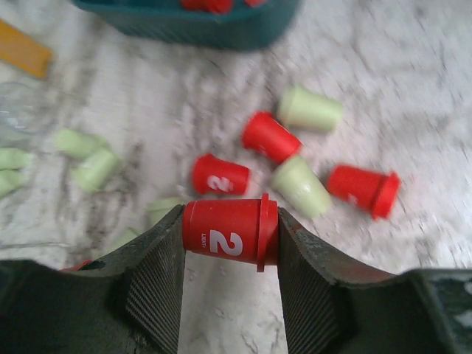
### L/R offset to the red capsule at pixel (228, 240) from the tips?
0.3 cm right.

